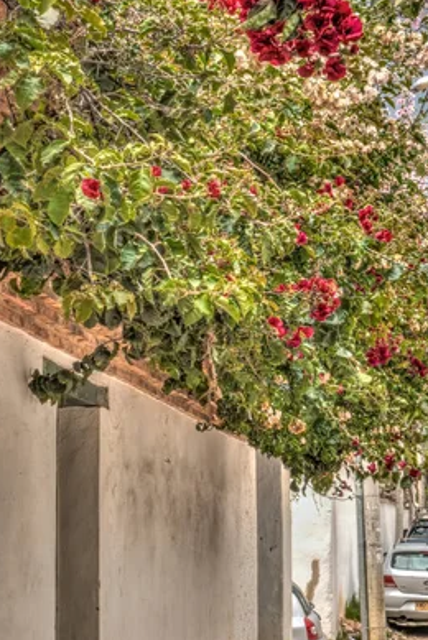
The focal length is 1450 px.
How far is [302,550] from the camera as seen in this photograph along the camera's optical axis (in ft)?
73.3

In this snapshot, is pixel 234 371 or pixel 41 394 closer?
pixel 41 394

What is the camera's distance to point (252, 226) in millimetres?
6369

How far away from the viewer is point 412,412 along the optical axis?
41.3ft

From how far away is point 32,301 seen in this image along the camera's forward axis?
627 cm

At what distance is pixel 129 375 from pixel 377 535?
38.5 feet

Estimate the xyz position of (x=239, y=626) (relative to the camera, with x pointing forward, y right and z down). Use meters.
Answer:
(11.82, 0.21, 2.51)

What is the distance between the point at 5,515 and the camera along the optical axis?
5574mm

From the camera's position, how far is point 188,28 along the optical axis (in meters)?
5.76

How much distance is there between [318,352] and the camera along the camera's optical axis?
8.10m

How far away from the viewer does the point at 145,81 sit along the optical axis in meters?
5.63

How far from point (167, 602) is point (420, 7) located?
12.7 feet

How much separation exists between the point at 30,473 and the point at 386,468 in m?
8.66

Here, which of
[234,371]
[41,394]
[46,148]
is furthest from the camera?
[234,371]

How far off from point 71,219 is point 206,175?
1004 millimetres

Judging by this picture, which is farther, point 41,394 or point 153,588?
point 153,588

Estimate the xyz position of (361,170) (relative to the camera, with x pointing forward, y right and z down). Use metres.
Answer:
(8.90, 0.90, -0.92)

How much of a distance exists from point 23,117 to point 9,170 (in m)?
0.23

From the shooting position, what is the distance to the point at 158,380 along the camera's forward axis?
9.14 metres

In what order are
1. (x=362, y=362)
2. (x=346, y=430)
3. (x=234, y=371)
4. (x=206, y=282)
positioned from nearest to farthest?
(x=206, y=282) → (x=234, y=371) → (x=362, y=362) → (x=346, y=430)

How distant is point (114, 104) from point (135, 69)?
16cm

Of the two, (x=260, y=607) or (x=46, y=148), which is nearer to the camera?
(x=46, y=148)

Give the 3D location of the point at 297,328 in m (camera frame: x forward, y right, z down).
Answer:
(7.03, 0.40, 0.04)
